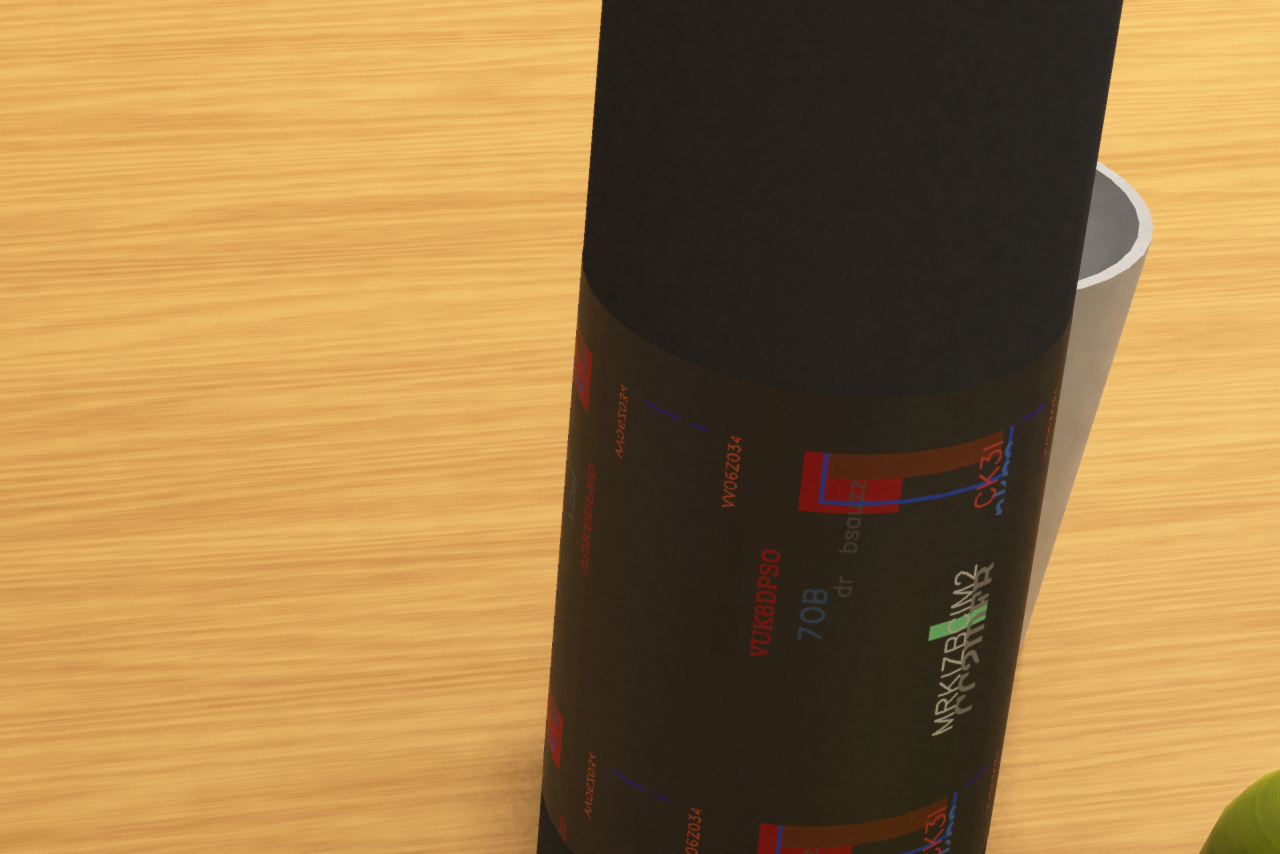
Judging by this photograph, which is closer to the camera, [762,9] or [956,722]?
[762,9]

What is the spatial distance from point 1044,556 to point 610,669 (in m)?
0.18

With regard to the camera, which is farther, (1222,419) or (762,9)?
(1222,419)

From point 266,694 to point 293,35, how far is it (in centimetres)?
36.0

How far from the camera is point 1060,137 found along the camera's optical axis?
0.55 meters

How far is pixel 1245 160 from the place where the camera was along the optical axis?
1019mm

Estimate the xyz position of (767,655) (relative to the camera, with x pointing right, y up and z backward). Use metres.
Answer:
(0.022, -0.040, -0.582)

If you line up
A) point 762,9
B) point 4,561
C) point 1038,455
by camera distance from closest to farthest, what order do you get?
point 762,9 < point 1038,455 < point 4,561

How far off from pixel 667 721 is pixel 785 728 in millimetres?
22

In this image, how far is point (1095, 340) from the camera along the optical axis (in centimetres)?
71.3

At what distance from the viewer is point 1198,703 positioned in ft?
2.50

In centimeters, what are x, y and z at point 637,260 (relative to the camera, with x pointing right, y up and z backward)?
(0.0, 2.8, -56.2)

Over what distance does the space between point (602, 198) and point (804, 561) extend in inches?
2.81

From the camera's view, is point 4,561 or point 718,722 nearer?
point 718,722

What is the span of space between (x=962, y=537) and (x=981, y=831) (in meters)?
0.08

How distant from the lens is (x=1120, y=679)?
767mm

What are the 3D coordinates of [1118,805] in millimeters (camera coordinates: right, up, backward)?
(104, -83, -724)

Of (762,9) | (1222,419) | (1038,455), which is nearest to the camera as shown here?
(762,9)

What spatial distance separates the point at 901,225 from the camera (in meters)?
0.54

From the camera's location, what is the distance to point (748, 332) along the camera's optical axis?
553 mm

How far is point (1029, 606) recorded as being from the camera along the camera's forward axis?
2.503 ft

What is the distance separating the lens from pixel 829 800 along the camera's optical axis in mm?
598

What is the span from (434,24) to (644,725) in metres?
0.50
